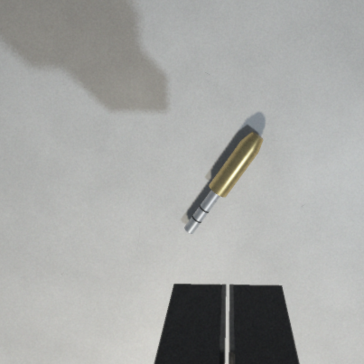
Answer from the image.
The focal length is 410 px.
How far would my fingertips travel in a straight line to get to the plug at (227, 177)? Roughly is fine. ~107 millimetres
